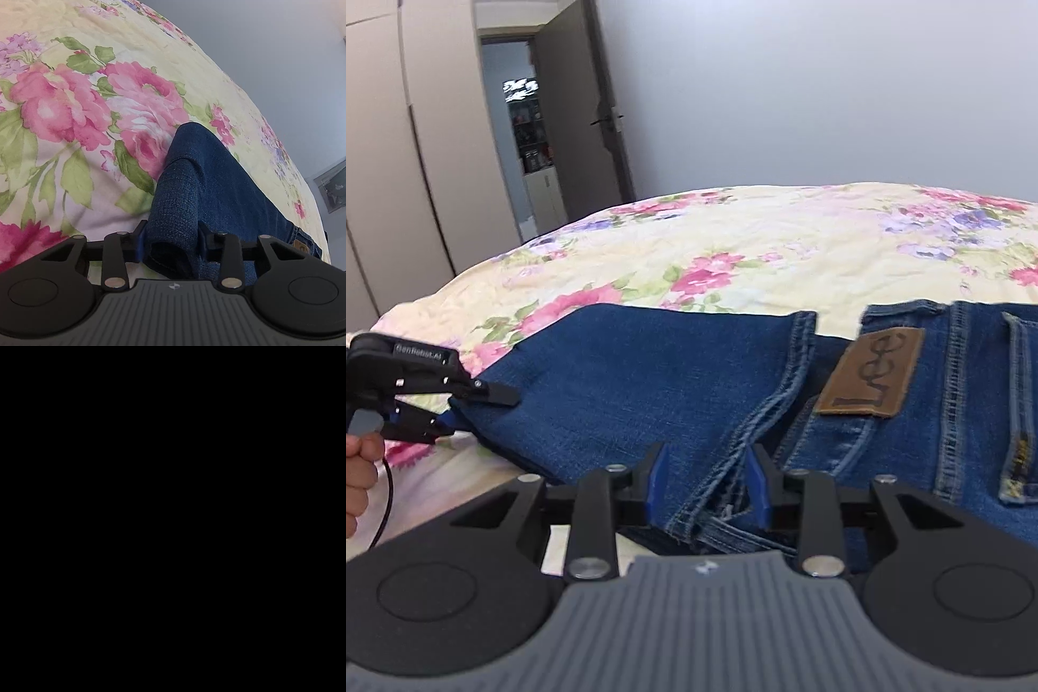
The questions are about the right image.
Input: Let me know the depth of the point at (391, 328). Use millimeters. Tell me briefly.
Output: The range from the camera to the point at (391, 328) is 588 mm.
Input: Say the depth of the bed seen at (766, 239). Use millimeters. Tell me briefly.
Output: Seen from the camera, the bed seen at (766, 239) lies at a depth of 601 mm.
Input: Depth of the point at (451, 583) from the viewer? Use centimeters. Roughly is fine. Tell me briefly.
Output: From where the picture was taken, the point at (451, 583) is about 5 cm away.
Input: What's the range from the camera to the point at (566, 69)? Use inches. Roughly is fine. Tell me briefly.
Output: In this image, the depth of the point at (566, 69) is roughly 84 in.
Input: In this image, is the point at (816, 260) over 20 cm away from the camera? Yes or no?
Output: yes
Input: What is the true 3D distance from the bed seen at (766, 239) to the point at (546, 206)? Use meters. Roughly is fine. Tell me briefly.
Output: distance from the bed seen at (766, 239) to the point at (546, 206) is roughly 3.96 m
